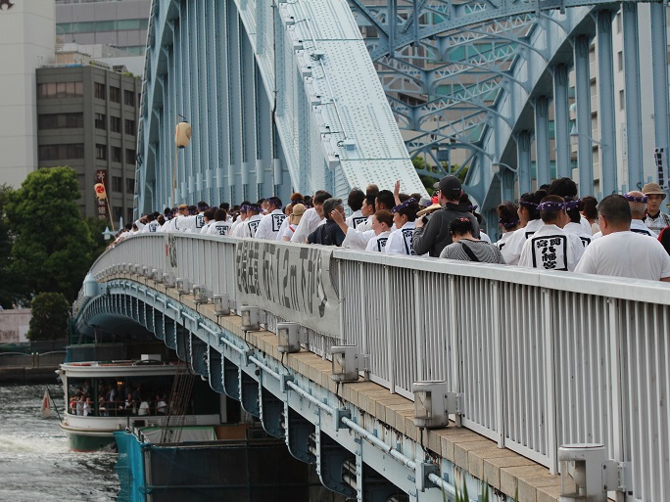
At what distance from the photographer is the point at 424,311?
9.25 metres

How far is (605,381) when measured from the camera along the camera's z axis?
6111 mm

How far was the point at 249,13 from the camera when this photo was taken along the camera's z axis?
35.5 metres

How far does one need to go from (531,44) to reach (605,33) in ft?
20.0

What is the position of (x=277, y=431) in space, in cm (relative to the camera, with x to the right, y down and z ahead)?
(-68, 212, 1716)

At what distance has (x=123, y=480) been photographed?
31310 mm

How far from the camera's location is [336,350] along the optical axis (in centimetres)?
1091

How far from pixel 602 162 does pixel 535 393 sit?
80.2 feet

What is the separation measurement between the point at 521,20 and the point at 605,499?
113ft

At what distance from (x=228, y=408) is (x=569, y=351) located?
37.4 metres

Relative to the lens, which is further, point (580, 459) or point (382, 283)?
point (382, 283)

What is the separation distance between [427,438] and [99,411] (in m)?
41.4

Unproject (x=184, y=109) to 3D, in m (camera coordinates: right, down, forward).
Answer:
(-5.61, -5.30, 54.37)

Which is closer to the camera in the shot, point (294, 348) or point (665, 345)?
point (665, 345)

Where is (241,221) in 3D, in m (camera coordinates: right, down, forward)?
(-1.34, -0.42, 20.87)

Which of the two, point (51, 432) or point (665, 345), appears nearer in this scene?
point (665, 345)

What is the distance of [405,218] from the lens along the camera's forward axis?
11.6m

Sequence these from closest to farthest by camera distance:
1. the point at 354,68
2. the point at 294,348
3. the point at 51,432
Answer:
the point at 294,348 → the point at 354,68 → the point at 51,432

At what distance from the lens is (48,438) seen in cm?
5056

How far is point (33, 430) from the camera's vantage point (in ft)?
173

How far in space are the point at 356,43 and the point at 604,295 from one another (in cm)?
2286

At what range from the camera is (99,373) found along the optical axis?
48545 millimetres

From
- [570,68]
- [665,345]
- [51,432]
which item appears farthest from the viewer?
[51,432]
